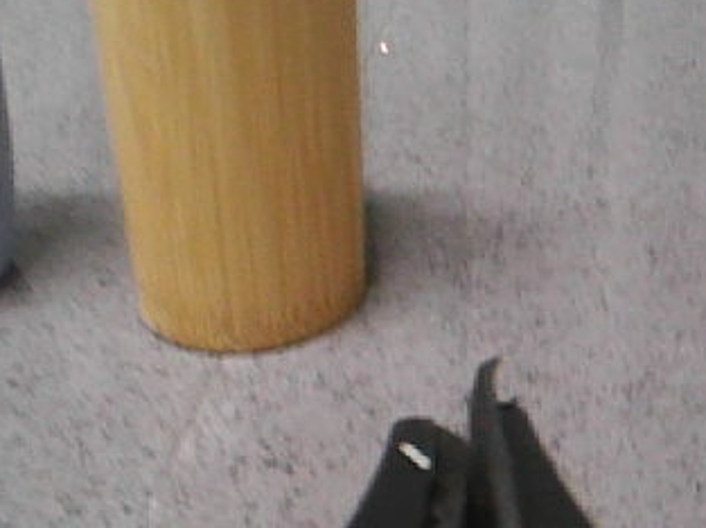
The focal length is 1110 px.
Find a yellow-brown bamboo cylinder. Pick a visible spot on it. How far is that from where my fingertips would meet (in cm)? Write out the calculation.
Where the fingertips would meet: at (469, 500), depth ≈ 11.7 cm
Yellow-brown bamboo cylinder: at (226, 1), depth ≈ 30.6 cm
Forward = object depth − fingertip depth = 30.6 − 11.7 = 18.9 cm
Right of the fingertips ≈ -6.2 cm
Down from the fingertips ≈ -8.5 cm
Total distance = √(forward² + right² + down²) = √(18.9² + (-6.2)² + (-8.5)²) = 21.6 cm
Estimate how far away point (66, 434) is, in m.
0.332
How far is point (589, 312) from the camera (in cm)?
38.4
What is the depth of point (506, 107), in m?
0.533
